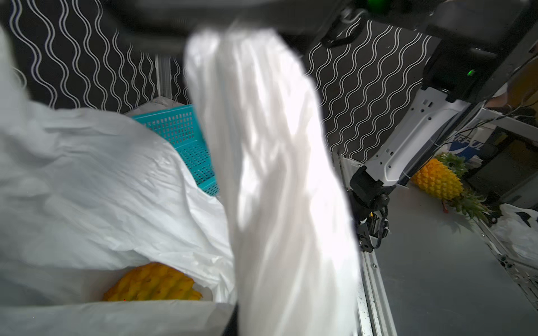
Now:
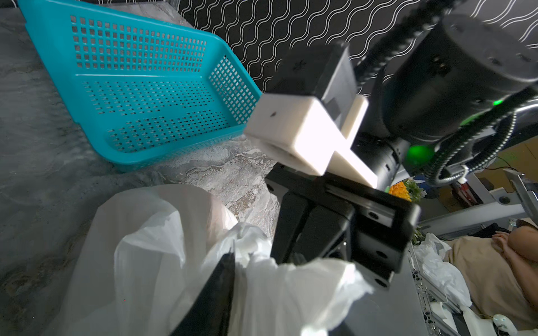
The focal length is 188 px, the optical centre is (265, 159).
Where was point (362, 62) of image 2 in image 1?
moved
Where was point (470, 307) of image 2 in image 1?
out of view
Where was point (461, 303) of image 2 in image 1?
out of view
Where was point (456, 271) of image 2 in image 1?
out of view
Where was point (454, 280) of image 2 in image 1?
out of view
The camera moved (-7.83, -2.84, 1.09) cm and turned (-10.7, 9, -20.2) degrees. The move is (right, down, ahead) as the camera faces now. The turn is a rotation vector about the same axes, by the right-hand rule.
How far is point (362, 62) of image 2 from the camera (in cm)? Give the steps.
In image 1: it moved, so can't triangulate
Depth ≈ 9.7 cm
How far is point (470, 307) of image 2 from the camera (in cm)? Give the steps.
In image 1: out of view, so can't triangulate
Depth ≈ 77.6 cm
